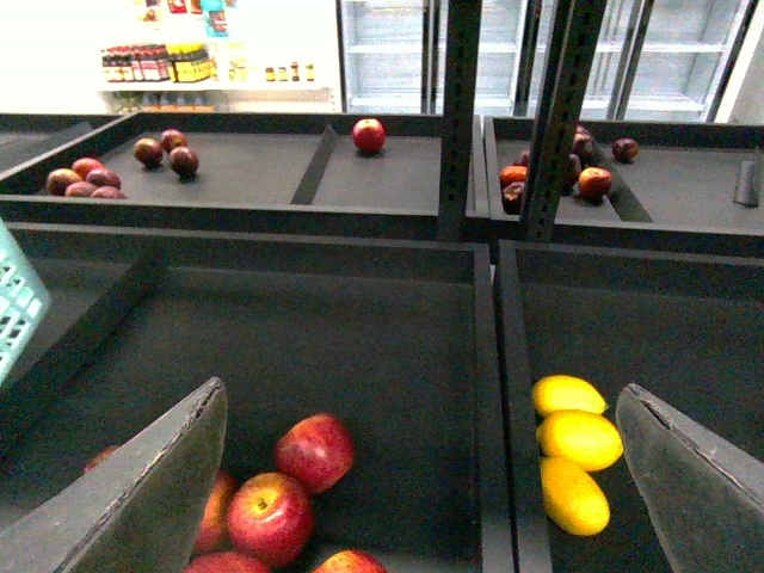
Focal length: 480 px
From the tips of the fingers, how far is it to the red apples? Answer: roughly 42.4 cm
